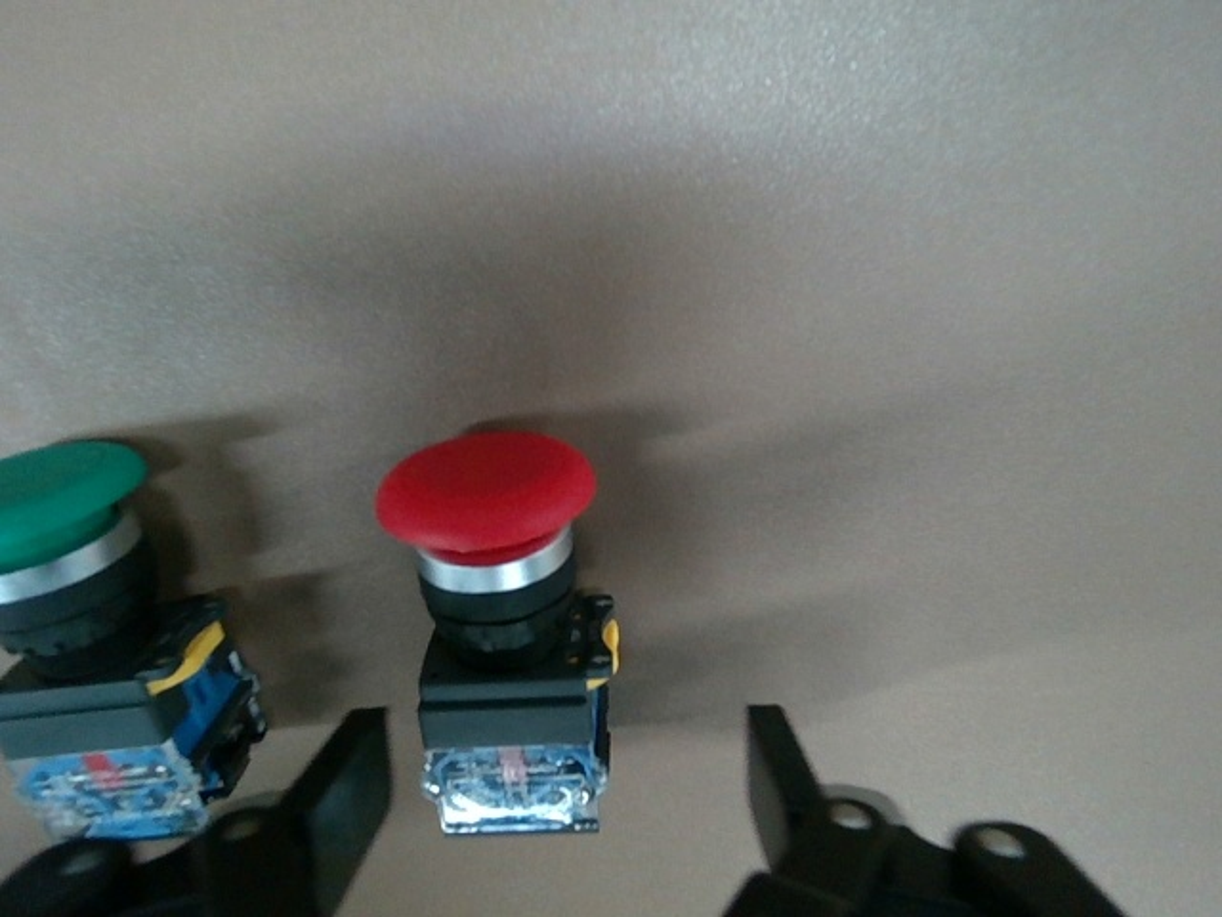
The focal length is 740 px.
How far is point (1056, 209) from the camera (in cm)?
13.4
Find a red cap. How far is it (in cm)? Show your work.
Location: (478, 497)
Opposite edges: (377, 498), (592, 498)
Size in the image = 592 - 377 = 215 px
True size ~ 3.9 cm
Distance = focal length * true size / size in the image = 740 * 3.9 / 215 = 13.4 cm
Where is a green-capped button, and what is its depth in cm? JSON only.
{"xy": [62, 491], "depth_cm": 13.3}
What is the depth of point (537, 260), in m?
0.138
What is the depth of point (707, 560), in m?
0.161
